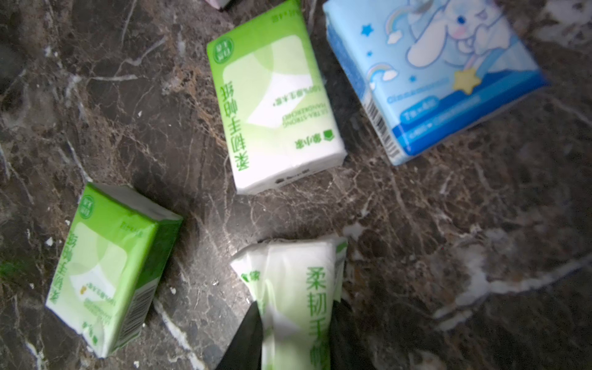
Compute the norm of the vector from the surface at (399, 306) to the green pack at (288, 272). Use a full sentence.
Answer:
The direct distance between the surface at (399, 306) and the green pack at (288, 272) works out to 6.1 cm.
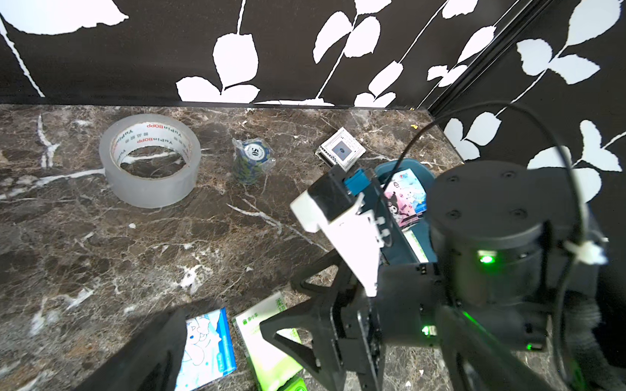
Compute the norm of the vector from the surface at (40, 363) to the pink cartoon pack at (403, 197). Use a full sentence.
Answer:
The direct distance between the surface at (40, 363) and the pink cartoon pack at (403, 197) works out to 43.0 cm.
